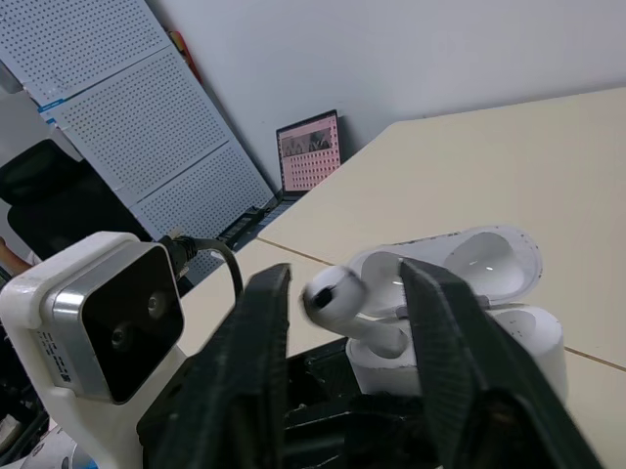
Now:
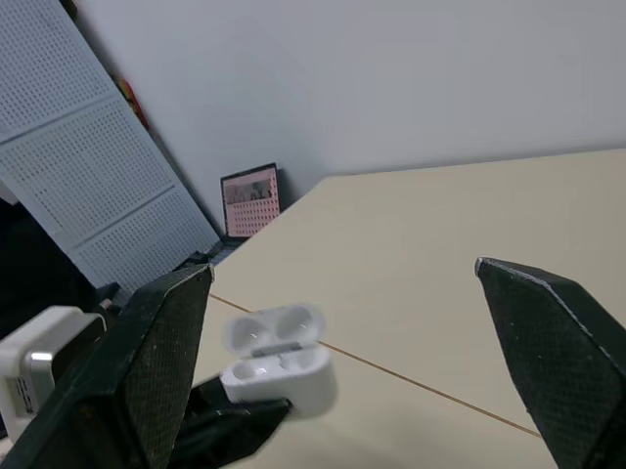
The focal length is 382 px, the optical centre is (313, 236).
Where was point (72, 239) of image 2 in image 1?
[134, 195]
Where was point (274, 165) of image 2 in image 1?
[335, 112]
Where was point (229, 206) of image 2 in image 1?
[285, 159]
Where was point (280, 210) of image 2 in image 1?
[341, 161]
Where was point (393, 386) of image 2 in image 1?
hidden
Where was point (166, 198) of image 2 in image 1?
[221, 154]
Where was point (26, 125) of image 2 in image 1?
[87, 81]
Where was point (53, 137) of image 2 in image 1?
[111, 92]
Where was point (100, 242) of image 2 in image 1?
[159, 198]
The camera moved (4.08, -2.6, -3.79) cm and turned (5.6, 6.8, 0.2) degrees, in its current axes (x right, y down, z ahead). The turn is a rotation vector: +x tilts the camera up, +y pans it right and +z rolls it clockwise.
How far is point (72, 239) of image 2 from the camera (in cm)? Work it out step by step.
In image 1: (134, 195)
Lens distortion: small
Corrected for the turn = (134, 195) rotated by (-5.6, -6.8, -0.2) degrees = (76, 232)
Disparity in y = 232 - 239 = -7 px, too small to triangulate
Depth: about 121.2 cm
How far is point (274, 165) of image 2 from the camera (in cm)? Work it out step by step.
In image 1: (335, 112)
Lens distortion: small
Corrected for the turn = (335, 112) rotated by (-5.6, -6.8, -0.2) degrees = (289, 152)
Disparity in x = 289 - 274 = 15 px
Pixels from centre = 289 - 313 = -24 px
Depth = (focal length * move right - pixels from centre * move ahead) / disparity = (382 * 4.08 - (-24) * (-3.79)) / 15 = (1558.56 - 90.96) / 15 = 1467.6 / 15 = 97.8 cm
